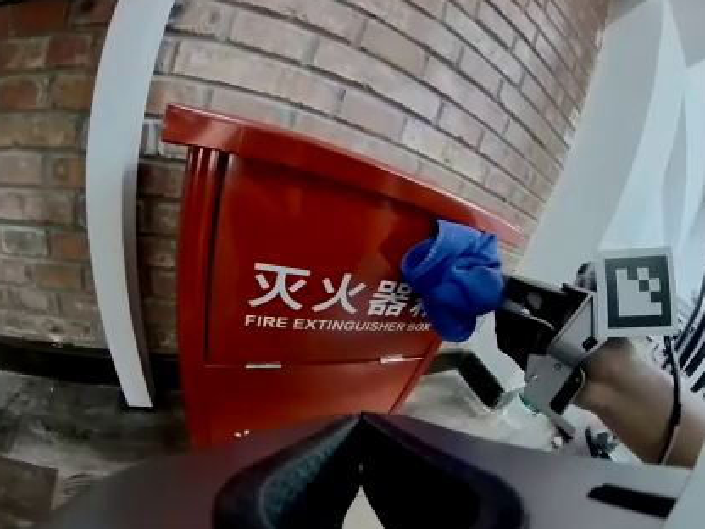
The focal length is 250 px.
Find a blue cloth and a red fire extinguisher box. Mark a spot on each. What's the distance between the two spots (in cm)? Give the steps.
Blue cloth: pixel (453, 270), depth ~ 23.2 cm
Red fire extinguisher box: pixel (299, 319), depth ~ 23.9 cm
Difference in the image plane ~ 15.3 cm
Depth difference = 23.9 - 23.2 = 0.7 cm
Total distance = sqrt(difference in the image plane**2 + depth difference**2) = sqrt(15.3**2 + 0.7**2) = 15.3 cm
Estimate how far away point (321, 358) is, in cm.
28.0
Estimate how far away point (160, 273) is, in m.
0.360
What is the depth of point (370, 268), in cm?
23.5
